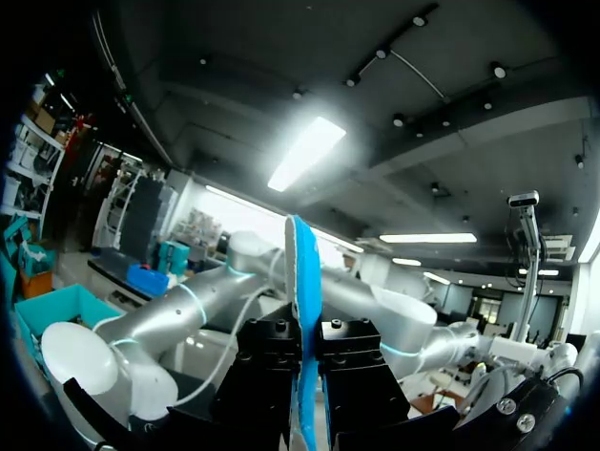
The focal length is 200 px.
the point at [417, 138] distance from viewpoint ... 5.9 ft
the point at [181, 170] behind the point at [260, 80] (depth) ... 9.4 ft
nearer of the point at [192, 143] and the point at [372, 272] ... the point at [192, 143]
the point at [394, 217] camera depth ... 14.1 ft
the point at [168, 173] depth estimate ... 15.9 ft
